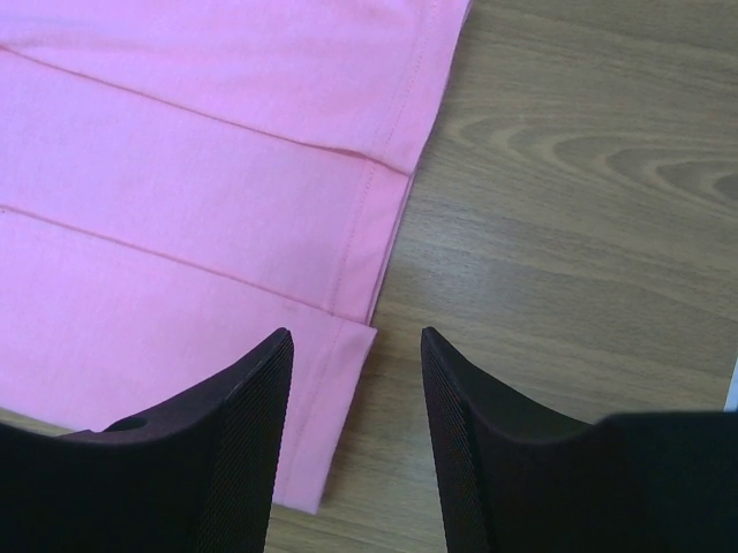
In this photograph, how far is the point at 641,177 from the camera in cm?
21.5

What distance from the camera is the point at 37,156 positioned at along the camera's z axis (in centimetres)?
22.3

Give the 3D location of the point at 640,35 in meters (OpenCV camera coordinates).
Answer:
(0.129, -0.117, 0.216)

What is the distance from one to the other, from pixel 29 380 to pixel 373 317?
0.572 feet

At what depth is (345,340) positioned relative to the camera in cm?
21.7

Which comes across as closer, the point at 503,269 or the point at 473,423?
the point at 473,423

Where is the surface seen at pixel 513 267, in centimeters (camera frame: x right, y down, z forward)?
(6.8, -0.6, 21.7)

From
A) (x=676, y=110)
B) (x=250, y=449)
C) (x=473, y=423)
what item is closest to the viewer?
(x=473, y=423)

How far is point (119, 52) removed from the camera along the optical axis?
21.9 cm

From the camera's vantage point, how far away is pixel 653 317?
8.45 inches

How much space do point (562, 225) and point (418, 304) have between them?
0.257ft

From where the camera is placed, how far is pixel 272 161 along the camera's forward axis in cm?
21.8

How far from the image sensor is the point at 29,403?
0.225 meters

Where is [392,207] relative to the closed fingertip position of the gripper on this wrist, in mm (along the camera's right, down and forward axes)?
(15, -53, 66)

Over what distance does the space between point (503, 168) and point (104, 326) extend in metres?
0.209

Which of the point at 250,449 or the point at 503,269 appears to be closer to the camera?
the point at 250,449

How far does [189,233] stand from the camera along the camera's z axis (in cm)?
22.0

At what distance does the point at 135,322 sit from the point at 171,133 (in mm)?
94

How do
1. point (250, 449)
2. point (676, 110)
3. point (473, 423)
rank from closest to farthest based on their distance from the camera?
point (473, 423)
point (250, 449)
point (676, 110)

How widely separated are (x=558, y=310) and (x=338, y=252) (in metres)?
0.108

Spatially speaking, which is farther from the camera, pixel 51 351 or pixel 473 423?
pixel 51 351

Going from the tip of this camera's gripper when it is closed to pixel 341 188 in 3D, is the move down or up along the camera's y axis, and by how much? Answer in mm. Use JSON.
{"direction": "up", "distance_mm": 63}

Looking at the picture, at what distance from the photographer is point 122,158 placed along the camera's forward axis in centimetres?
22.1

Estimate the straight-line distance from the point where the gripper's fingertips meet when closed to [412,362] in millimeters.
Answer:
76

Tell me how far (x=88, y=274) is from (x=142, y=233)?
0.112 feet

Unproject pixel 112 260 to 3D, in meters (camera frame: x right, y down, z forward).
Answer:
(-0.127, -0.009, 0.222)

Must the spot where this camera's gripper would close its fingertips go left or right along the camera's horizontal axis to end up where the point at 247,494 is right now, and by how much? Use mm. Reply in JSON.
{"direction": "left", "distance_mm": 21}
